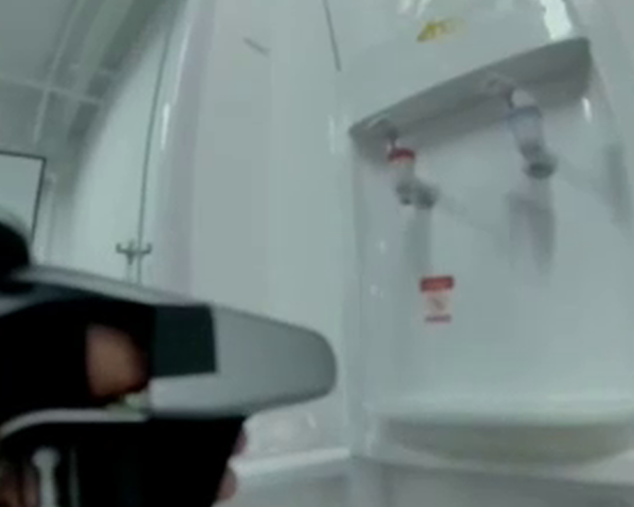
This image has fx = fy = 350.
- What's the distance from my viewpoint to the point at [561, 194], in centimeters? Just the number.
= 24.7
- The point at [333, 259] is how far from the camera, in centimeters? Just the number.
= 70.4
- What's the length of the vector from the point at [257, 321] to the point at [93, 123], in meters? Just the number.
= 4.149
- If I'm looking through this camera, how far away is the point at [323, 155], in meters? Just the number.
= 0.793
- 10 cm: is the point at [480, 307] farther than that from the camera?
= Yep
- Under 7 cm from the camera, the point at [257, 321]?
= Nope
